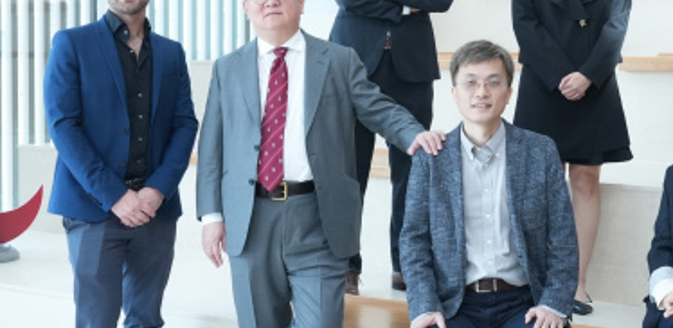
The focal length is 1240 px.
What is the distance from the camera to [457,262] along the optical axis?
2.82 meters

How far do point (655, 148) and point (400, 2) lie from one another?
4.23 ft

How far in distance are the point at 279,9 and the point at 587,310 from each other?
119 cm

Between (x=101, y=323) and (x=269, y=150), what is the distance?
62 cm

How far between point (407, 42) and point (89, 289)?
43.6 inches

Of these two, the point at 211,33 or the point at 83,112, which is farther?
the point at 211,33

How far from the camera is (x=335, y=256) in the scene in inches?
120

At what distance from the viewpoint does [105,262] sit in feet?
10.3

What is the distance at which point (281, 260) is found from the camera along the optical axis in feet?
10.0

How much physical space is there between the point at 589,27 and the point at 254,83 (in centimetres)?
92

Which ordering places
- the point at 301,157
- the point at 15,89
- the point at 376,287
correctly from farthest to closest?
the point at 15,89
the point at 376,287
the point at 301,157

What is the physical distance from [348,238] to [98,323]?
67cm

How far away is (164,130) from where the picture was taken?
10.6ft

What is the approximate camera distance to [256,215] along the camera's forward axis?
3042 millimetres

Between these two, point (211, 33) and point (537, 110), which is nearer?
point (537, 110)

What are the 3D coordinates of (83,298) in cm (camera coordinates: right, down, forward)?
(-63, 34, 315)

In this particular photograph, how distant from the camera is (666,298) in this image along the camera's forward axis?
257cm

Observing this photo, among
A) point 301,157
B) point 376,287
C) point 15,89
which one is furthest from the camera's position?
point 15,89

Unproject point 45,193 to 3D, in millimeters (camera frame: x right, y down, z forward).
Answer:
(-1166, 121, 5112)

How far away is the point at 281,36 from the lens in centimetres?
305

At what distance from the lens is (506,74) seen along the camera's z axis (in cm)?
282

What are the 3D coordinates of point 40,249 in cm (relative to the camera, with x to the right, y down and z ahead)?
(-109, 32, 467)
